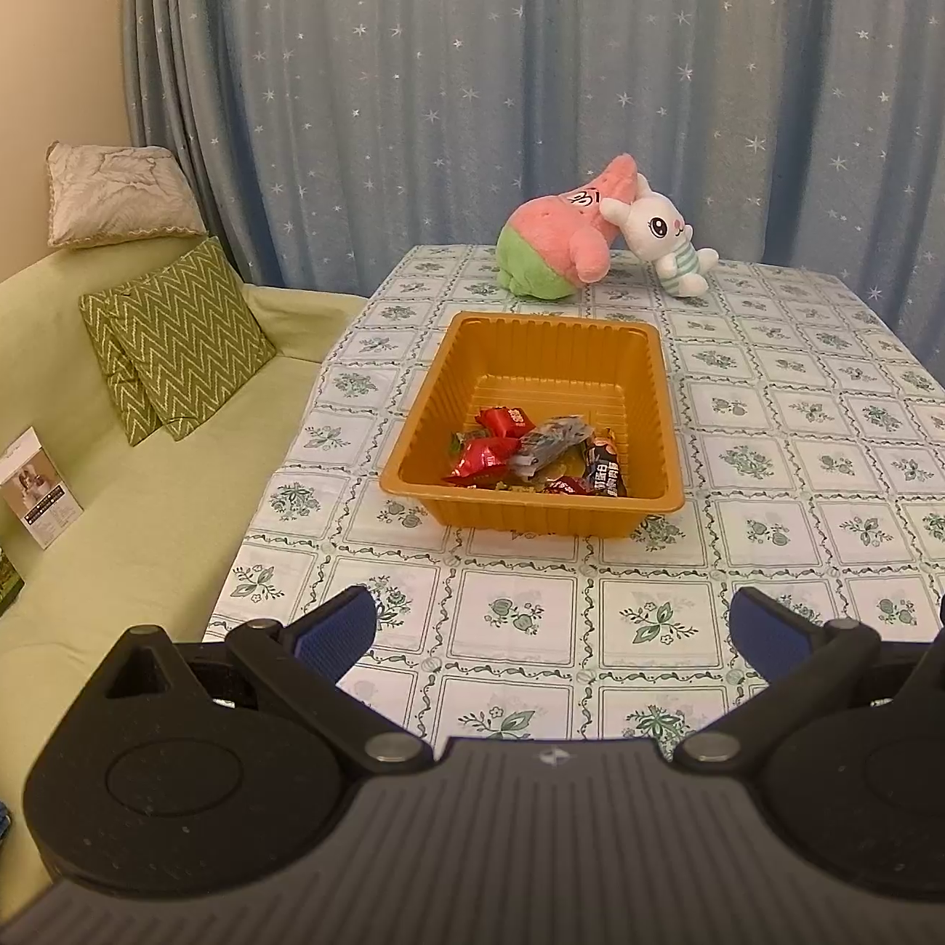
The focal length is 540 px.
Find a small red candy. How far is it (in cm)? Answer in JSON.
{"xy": [504, 421], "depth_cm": 47.0}
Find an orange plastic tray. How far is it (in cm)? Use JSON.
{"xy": [549, 366], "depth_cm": 57.1}
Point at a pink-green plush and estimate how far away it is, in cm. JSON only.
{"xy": [553, 247], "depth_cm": 65.3}
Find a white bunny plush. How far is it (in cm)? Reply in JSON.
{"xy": [654, 227], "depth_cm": 67.5}
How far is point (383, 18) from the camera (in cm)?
78.6
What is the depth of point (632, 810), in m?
0.05
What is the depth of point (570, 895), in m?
0.04
